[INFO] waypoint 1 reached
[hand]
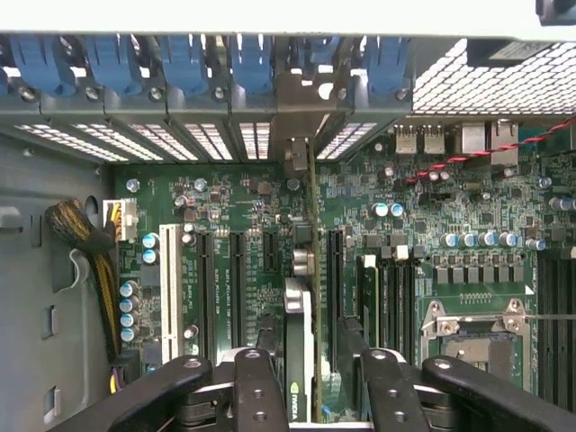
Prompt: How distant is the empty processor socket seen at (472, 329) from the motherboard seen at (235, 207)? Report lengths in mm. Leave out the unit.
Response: 175

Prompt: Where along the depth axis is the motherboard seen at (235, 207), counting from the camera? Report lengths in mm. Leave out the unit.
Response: 225

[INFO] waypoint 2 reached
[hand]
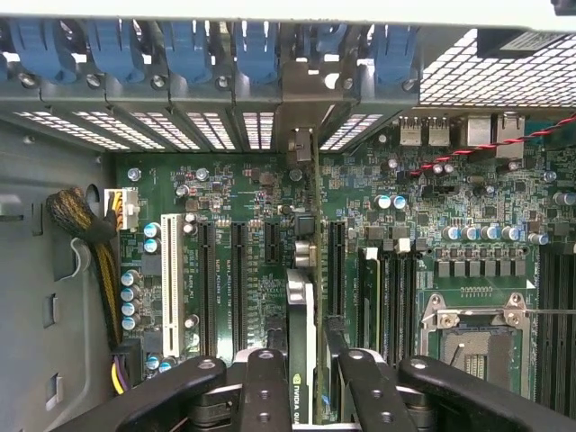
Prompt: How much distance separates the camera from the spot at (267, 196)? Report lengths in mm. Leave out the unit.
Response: 225

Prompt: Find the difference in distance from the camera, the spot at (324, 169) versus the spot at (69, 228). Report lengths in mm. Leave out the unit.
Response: 74

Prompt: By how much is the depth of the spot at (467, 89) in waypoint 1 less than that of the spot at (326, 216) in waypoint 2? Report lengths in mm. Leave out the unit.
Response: 69

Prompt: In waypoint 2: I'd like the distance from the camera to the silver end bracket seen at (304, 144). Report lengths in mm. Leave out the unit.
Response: 159

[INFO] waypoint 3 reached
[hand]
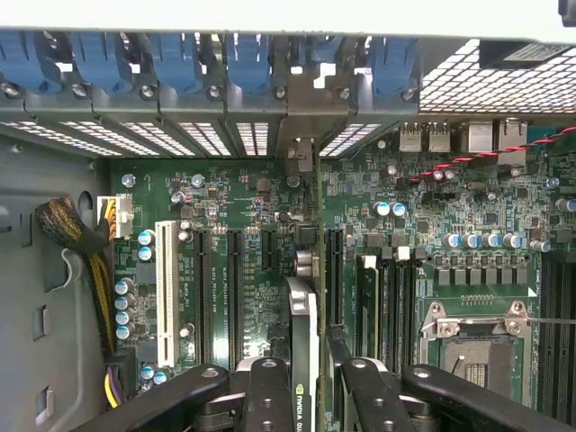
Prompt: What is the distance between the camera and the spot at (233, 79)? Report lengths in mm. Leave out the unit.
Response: 100

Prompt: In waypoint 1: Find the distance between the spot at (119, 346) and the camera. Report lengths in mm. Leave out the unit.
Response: 216

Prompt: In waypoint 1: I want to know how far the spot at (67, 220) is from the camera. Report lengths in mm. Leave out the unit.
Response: 153

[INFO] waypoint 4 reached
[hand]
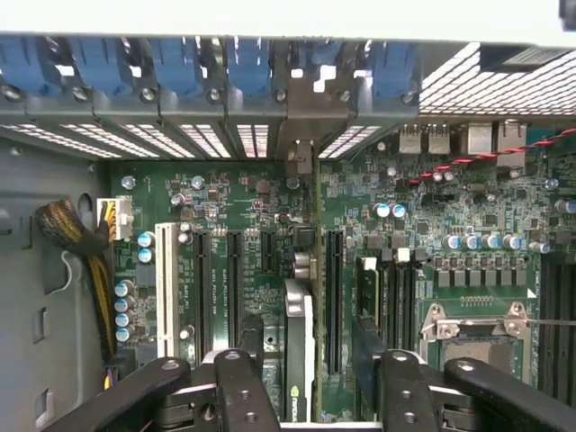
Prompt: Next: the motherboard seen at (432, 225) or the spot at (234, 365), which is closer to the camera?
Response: spot at (234, 365)

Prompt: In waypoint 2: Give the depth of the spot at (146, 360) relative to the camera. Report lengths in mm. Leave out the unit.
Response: 219

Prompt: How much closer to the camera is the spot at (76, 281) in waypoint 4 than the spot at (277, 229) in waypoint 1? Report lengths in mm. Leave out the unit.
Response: 53

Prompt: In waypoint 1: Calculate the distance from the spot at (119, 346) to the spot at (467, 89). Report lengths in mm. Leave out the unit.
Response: 237

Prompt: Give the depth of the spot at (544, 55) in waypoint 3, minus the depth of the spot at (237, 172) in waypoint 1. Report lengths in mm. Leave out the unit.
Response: -136

